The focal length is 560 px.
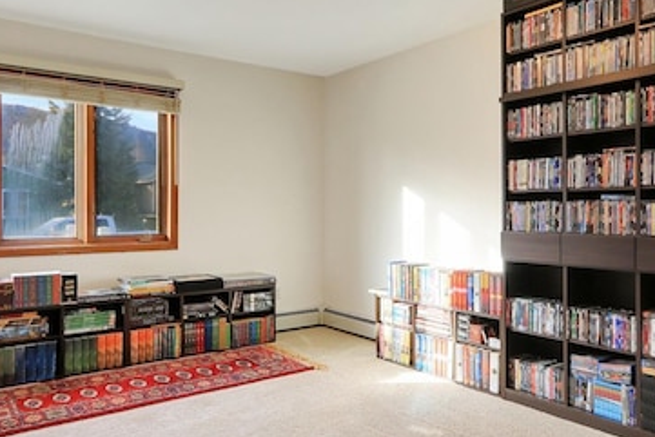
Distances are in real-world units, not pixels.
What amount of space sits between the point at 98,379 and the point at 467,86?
3.66 meters

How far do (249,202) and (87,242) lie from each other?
1.54 m

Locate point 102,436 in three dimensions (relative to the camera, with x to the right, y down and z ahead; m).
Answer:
(-1.28, 1.25, 3.28)

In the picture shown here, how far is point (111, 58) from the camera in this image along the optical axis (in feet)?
16.5

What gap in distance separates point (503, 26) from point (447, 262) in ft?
6.35

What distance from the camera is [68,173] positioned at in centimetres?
492

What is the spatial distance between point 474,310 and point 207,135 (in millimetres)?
3050

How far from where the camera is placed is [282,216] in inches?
236

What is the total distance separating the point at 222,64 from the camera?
5.61 meters

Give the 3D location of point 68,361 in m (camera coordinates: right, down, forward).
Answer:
(-1.96, 1.09, 4.39)

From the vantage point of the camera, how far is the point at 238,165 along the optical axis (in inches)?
225

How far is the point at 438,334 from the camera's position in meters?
4.35

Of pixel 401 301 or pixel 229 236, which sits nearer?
pixel 401 301

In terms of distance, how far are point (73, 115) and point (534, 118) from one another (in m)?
3.74

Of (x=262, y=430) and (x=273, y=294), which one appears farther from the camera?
(x=273, y=294)

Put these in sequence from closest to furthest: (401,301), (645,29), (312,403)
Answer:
1. (645,29)
2. (312,403)
3. (401,301)

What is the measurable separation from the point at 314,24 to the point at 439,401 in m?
3.03

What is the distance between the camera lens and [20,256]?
4.60 m

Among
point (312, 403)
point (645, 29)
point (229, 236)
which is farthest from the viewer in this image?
point (229, 236)

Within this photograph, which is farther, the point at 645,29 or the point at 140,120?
the point at 140,120

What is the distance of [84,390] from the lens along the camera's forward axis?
4075mm

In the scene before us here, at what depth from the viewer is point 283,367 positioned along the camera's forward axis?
4563 mm

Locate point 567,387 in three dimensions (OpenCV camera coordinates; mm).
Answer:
(1508, 1061, 3395)
